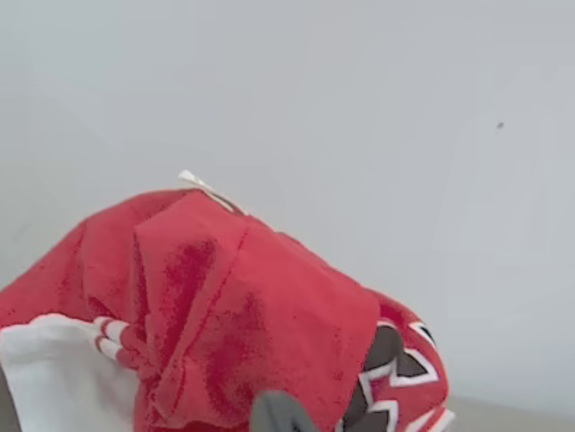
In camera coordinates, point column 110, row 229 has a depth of 11.5 inches.
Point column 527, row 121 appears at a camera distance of 27.2 inches.
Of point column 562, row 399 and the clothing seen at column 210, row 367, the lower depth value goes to the clothing seen at column 210, row 367.
